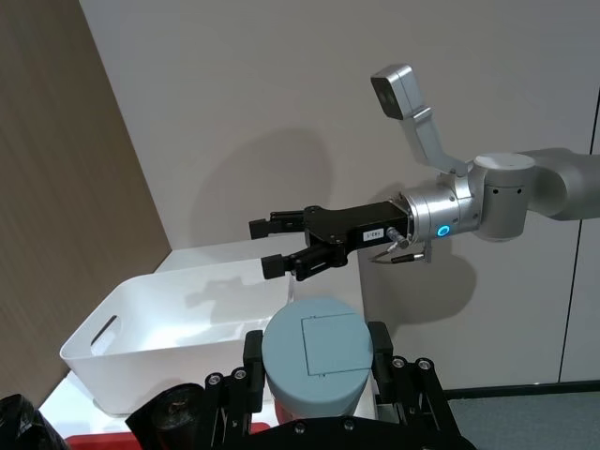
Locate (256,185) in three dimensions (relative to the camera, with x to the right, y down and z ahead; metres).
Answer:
(-0.106, -0.082, 0.875)

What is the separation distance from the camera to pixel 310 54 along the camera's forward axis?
749 millimetres

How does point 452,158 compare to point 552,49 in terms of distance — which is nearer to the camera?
point 452,158

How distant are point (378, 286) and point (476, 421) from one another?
0.500m

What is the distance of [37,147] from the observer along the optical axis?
597 mm

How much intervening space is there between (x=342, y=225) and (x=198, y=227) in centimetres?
65.6

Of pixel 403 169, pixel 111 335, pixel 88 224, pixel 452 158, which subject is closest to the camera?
pixel 452 158

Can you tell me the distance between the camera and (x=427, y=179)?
0.839m

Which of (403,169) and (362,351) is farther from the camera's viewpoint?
(403,169)

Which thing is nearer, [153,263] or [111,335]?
[111,335]

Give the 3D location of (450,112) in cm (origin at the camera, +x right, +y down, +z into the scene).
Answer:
(31.5, -22.6, 77.8)

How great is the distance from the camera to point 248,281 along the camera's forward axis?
613 millimetres

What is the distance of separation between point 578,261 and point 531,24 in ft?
1.844

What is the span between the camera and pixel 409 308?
0.976 meters

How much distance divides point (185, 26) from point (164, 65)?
0.297 feet

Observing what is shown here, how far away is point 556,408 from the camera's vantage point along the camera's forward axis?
1026 millimetres

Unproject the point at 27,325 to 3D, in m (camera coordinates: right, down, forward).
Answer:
(-0.406, 0.157, 0.542)

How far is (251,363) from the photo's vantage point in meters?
0.163

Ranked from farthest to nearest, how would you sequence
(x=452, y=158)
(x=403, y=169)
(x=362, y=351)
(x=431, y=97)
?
(x=403, y=169) > (x=431, y=97) > (x=452, y=158) > (x=362, y=351)

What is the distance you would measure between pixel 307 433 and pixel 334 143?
29.06 inches

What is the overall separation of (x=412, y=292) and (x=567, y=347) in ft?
1.546

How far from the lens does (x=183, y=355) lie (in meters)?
0.437

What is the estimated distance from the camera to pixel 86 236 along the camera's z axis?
68.0 centimetres
